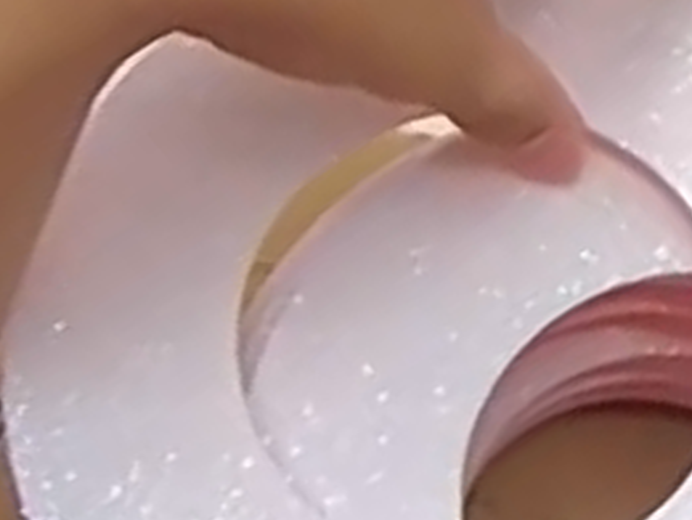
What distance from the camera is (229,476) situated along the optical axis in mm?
324

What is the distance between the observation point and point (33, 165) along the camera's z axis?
29.5cm

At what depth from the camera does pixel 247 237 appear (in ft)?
1.134

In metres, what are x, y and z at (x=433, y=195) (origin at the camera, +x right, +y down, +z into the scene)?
(0.019, -0.014, 0.354)

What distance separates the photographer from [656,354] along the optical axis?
339 mm

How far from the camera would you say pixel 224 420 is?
1.082 feet

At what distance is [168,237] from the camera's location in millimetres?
344

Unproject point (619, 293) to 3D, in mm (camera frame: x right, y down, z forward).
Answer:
(58, 7, 343)

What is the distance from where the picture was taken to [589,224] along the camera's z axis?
0.349 metres

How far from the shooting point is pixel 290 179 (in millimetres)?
351

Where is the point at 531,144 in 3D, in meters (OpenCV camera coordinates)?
(0.039, -0.024, 0.342)

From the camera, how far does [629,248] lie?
1.133ft
